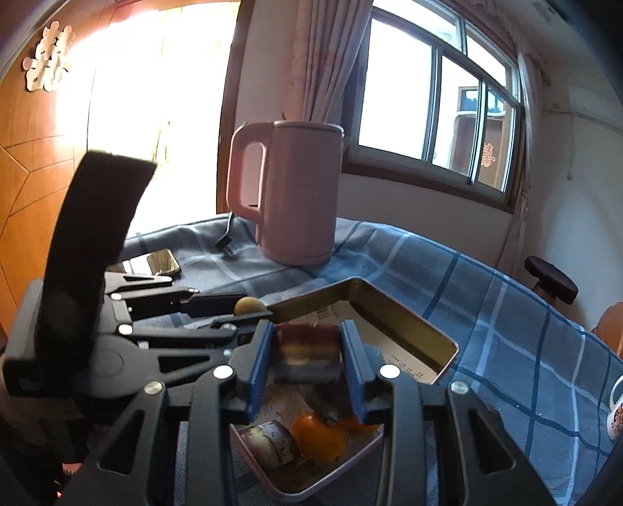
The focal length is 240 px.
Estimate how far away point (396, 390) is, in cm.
6.6
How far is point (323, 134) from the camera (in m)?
0.310
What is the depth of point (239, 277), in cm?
32.9
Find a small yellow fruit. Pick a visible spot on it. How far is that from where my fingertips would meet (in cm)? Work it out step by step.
Where the fingertips would meet: pixel (306, 332), depth ≈ 12.9 cm
Small yellow fruit: pixel (247, 304), depth ≈ 17.4 cm
Forward = object depth - fingertip depth = 17.4 - 12.9 = 4.5 cm
Right of the fingertips ≈ -4.3 cm
Down from the fingertips ≈ -0.8 cm
Straight-line distance = √(forward² + right² + down²) = √(4.5² + (-4.3)² + (-0.8)²) = 6.3 cm
